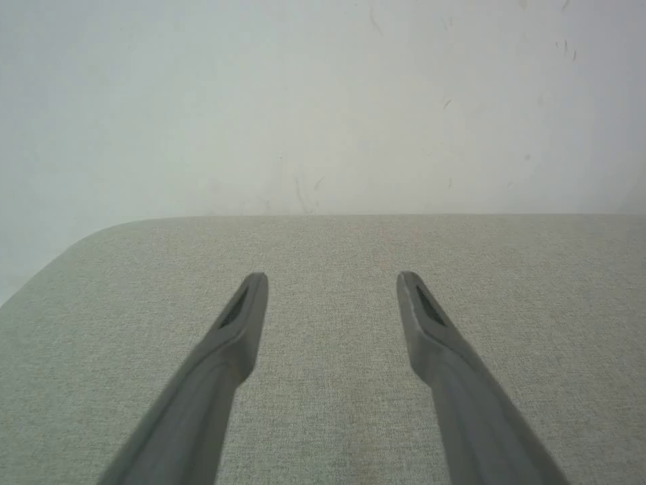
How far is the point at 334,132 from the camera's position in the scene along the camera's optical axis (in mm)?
530

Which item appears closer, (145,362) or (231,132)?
(145,362)

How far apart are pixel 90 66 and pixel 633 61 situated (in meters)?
0.807

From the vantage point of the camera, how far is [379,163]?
0.555 m

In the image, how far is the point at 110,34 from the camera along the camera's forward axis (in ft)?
1.500

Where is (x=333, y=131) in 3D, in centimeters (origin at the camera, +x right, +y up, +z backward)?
(1.6, 17.8, -52.9)

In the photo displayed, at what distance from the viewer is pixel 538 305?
0.841ft

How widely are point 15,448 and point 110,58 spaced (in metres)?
0.487

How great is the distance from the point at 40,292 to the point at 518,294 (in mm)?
443

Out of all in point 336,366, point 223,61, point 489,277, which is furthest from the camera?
point 223,61

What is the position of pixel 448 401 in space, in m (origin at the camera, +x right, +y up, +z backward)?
(0.025, -0.032, -0.066)

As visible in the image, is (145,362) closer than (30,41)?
Yes

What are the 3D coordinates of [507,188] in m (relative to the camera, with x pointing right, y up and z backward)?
(0.330, 0.097, -0.573)

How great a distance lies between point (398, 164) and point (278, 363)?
419 mm

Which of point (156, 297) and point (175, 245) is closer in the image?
point (156, 297)

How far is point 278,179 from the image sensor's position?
0.579 meters

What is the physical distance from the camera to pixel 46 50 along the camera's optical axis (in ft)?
1.538

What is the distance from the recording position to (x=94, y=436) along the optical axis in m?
0.203

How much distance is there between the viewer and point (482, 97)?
0.490 m

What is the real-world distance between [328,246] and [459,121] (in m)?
0.325

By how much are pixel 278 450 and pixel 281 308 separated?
0.365 feet

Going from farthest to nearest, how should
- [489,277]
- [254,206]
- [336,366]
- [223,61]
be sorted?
1. [254,206]
2. [223,61]
3. [489,277]
4. [336,366]

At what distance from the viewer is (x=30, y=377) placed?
24.2 centimetres
